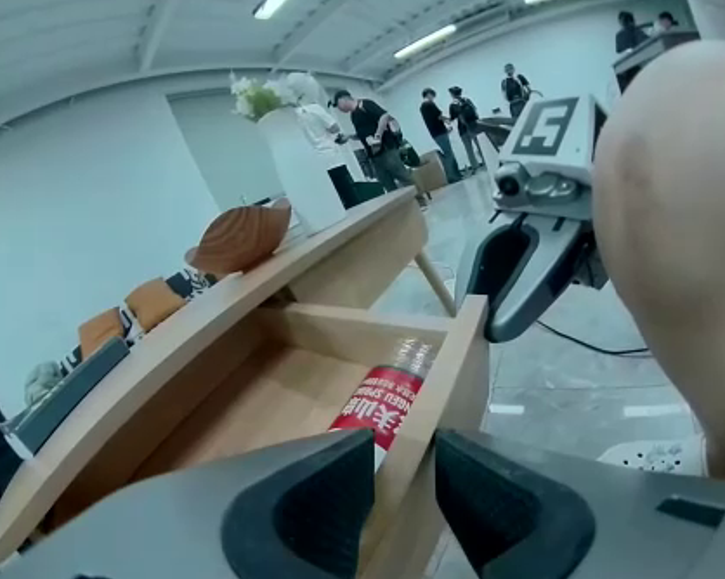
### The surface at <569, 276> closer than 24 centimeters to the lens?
Yes.

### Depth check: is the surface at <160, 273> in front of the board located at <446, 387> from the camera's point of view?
No.

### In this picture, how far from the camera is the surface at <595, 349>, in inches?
Estimated at 17.5 inches.

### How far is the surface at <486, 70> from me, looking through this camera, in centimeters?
Roughly 368.6 centimeters from the viewpoint.

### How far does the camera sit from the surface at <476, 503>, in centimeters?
About 6.3 centimeters.

